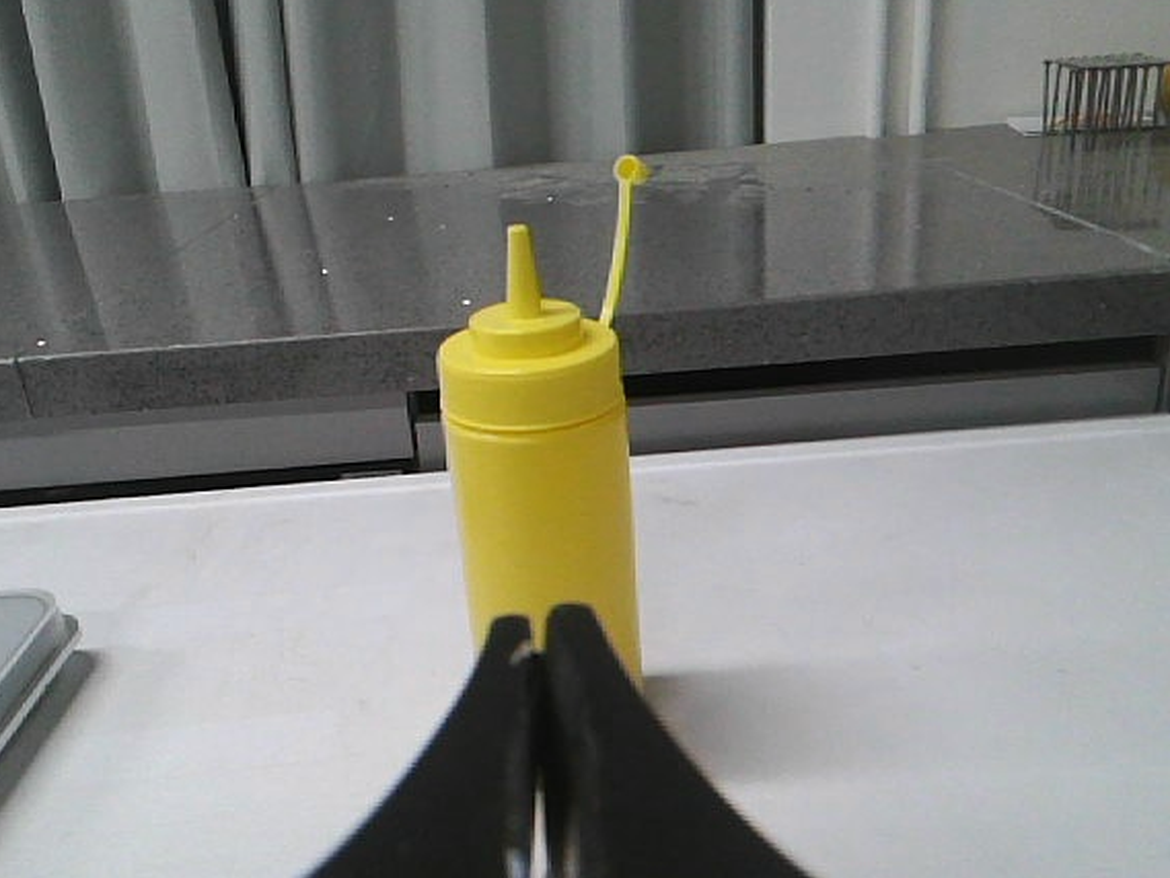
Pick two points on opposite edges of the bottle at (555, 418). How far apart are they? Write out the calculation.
Actual span ≈ 6.0 cm
Opposite edges: (442, 417), (625, 419)
Span in the image = √((625 − 442)² + (419 − 417)²) = 183 px
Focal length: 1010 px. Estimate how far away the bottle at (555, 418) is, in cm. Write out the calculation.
Depth = focal length × actual span / span in the image = 1010 × 6.0 / 183 = 33.1 cm
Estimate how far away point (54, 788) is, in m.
0.394
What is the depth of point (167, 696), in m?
0.447
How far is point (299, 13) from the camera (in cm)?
111.1
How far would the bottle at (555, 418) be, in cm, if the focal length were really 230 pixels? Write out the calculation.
Depth = focal length × actual span / span in the image = 230 × 6.0 / 183 = 7.5 cm
